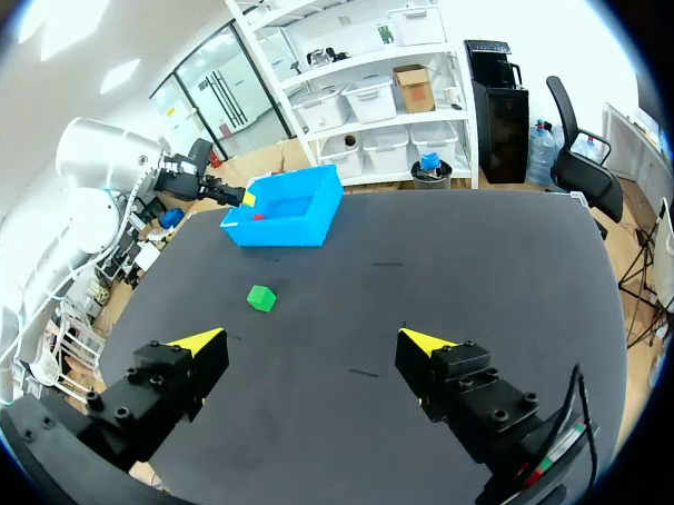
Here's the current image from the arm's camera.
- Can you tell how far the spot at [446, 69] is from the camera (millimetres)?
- 1149 mm.
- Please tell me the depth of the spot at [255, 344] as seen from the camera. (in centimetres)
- 32.3 cm.
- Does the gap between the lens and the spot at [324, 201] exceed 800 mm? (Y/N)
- N.
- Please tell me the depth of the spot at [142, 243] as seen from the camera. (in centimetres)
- 203.0 cm.
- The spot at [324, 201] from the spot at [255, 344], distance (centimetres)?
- 26.8 cm.
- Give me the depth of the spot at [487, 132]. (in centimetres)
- 112.5 cm.
